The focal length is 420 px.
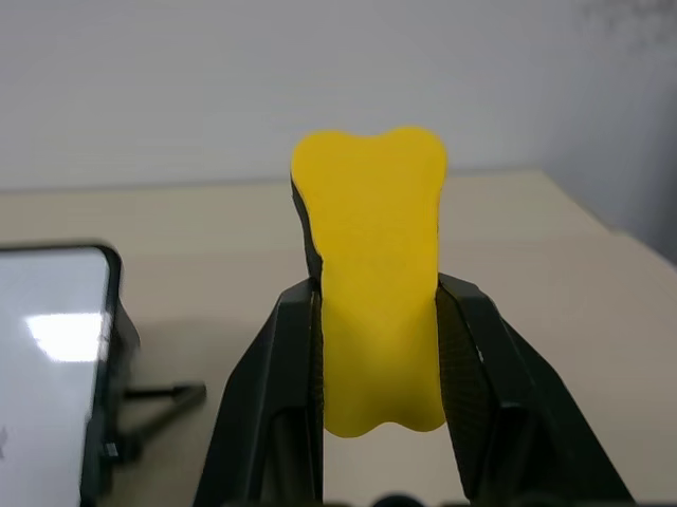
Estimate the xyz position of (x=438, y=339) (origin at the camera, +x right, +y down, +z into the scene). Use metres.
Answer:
(0.023, 0.019, 0.091)

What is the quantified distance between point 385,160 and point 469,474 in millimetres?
66

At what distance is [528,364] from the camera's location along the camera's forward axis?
0.215 ft

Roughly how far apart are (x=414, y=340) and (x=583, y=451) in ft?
0.13

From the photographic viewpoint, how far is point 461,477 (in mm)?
74

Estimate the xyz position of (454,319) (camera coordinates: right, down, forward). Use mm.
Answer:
(23, 13, 80)

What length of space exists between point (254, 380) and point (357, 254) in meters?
0.04

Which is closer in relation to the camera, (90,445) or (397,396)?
(397,396)

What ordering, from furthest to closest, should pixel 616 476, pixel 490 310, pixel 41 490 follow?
pixel 41 490
pixel 490 310
pixel 616 476

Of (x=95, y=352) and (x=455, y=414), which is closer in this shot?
(x=455, y=414)

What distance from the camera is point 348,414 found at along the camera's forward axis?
89 millimetres

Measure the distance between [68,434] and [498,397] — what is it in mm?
184

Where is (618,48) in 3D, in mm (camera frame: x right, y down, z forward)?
(366, -264, 530)

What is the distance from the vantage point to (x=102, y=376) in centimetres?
18.3

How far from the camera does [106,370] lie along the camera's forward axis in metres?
0.18

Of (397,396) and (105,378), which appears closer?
(397,396)

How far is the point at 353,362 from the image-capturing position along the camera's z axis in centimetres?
8.9

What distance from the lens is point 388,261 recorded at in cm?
9.1

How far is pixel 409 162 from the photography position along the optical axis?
9.7 cm

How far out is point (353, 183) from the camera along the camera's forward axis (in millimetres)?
94

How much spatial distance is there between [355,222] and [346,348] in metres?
0.03

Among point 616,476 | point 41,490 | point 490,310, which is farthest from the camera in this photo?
point 41,490

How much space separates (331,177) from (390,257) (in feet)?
0.07
